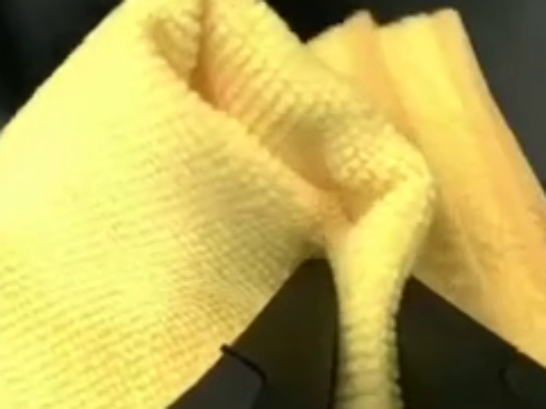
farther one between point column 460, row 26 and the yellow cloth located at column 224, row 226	point column 460, row 26
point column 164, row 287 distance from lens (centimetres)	11.4
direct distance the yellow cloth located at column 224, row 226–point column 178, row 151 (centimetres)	1.3
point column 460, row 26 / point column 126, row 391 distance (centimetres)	8.4
